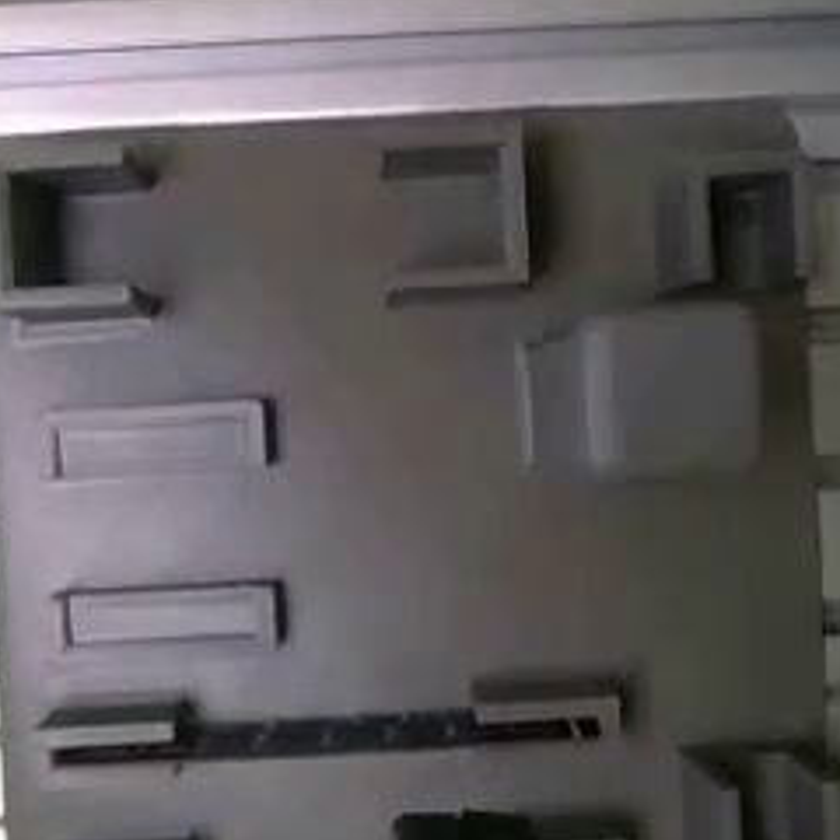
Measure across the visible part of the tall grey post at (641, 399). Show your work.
Real span ≈ 2.7 cm
Endpoints: (634, 312), (649, 479)
Span in the image = √((649 - 634)² + (479 - 312)²) = 168 px
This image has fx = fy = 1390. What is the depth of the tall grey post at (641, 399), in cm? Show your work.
Depth = focal length · real span / span in the image = 1390 · 2.7 / 168 = 22.3 cm
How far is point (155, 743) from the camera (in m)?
0.344
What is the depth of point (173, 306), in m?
0.360
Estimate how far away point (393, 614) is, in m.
0.360
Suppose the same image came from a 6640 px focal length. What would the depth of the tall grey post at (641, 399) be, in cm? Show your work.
Depth = focal length · real span / span in the image = 6640 · 2.7 / 168 = 106.7 cm
